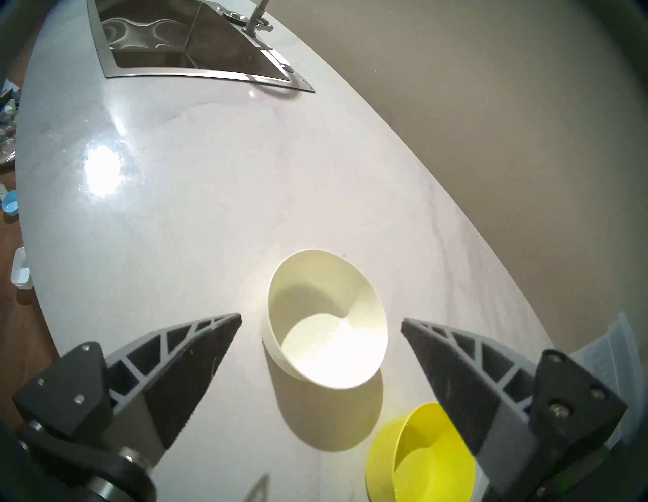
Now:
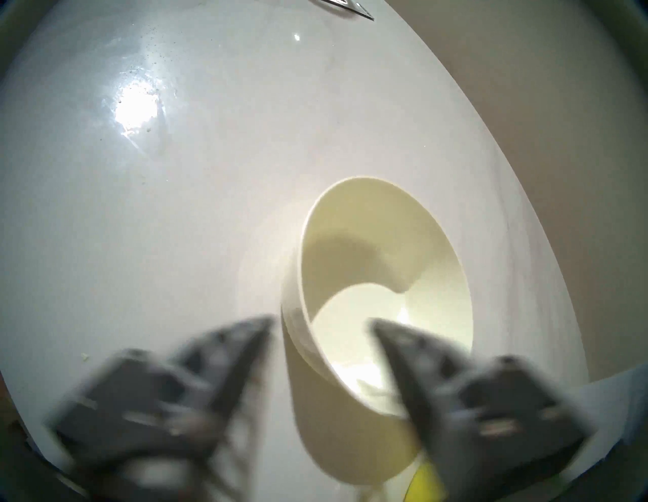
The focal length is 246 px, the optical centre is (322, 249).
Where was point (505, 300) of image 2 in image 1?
[441, 312]
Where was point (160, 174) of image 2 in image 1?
[177, 263]
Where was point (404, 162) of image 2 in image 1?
[343, 220]
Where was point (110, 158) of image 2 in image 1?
[143, 256]
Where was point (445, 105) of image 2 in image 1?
[380, 159]
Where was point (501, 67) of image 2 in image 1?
[434, 106]
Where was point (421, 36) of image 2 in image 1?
[362, 88]
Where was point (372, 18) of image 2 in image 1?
[314, 91]
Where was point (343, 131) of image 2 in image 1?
[294, 208]
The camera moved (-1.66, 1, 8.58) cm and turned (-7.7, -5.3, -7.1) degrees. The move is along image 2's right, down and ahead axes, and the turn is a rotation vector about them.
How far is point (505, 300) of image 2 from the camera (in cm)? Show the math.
In image 1: (441, 312)
Lens distortion: too large to triangulate
Estimated depth ≈ 28.3 cm
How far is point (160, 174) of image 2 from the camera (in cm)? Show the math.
In image 1: (177, 263)
Lens distortion: too large to triangulate
Estimated depth ≈ 11.8 cm
